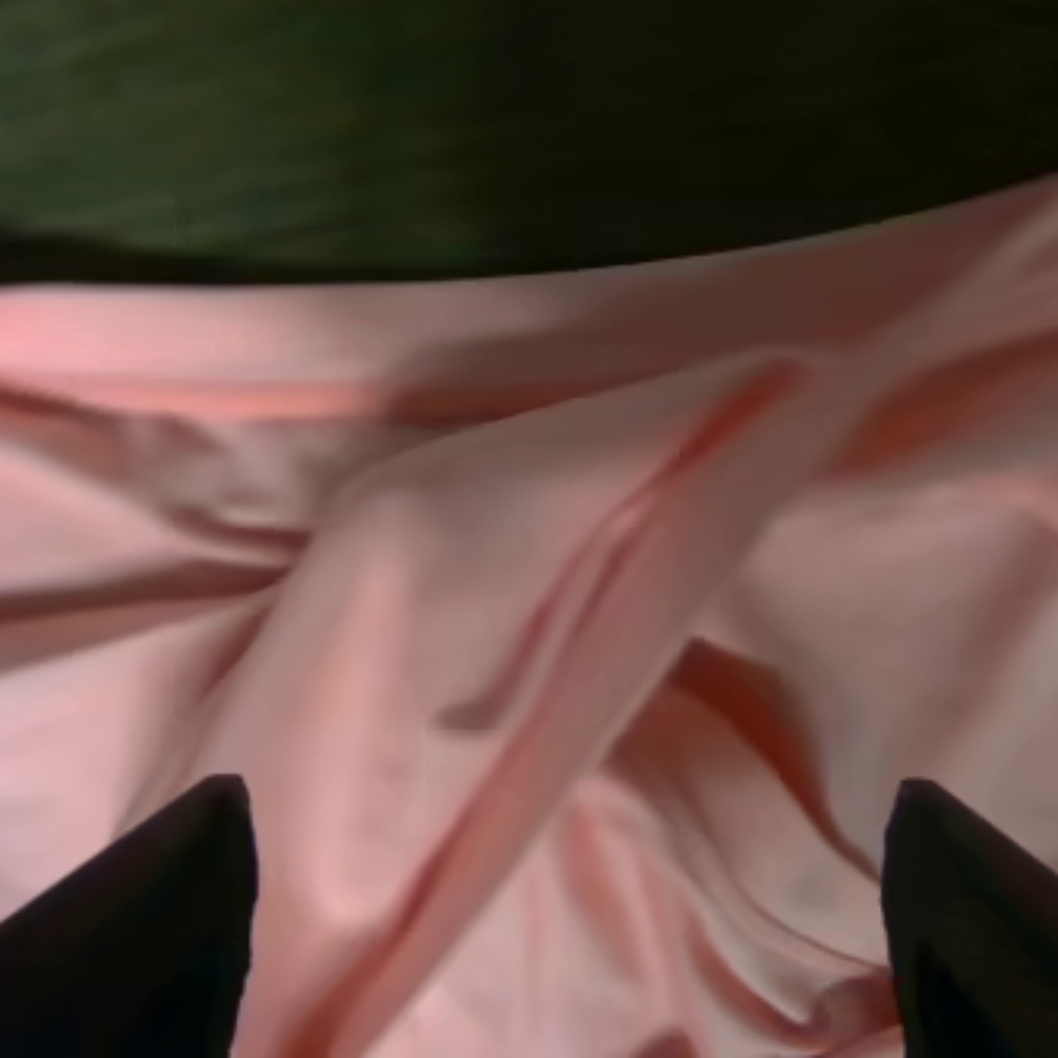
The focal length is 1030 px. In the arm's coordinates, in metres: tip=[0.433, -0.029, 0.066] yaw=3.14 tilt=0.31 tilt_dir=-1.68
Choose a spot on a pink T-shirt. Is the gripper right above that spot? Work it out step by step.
Pink T-shirt: at (573, 563)
Where the gripper would land: (556, 675)
Offset right in the picture ≈ 0.003 m
Offset up in the picture ≈ 0.016 m
Picture right, in the arm's axes = (cos(yaw), sin(yaw)) = (cos(3.14), sin(3.14)) = (-1.000, 0.002)
Picture up, in the arm's axes = (-sin(yaw), cos(yaw)) = (-0.002, -1.000)
Move = offset right × picture right + offset up × picture up = 0.003 × (-1.000, 0.002) + 0.016 × (-0.002, -1.000) = (-0.003, -0.016) m
New position = tip + move = (0.433, -0.029) + (-0.003, -0.016) = (0.430, -0.045) m
Length of the move = √((-0.003)² + (-0.016)²) = 0.016 m
Lined up (within 0.02 m)? 0.016 < 0.02, so yes
